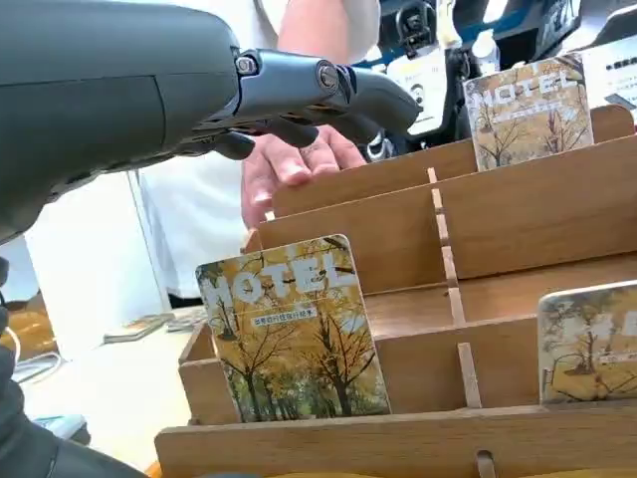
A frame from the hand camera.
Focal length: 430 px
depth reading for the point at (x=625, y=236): 20.7cm
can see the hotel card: yes
